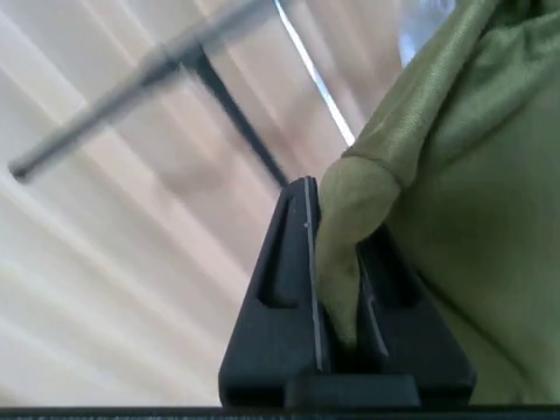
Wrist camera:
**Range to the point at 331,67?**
Roughly 0.635 m from the viewpoint.

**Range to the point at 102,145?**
Roughly 0.676 m from the viewpoint.

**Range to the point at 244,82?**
Roughly 0.647 m from the viewpoint.

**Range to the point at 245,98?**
Roughly 0.670 m from the viewpoint.

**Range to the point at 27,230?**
Roughly 0.749 m from the viewpoint.

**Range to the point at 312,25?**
Roughly 0.597 m from the viewpoint.

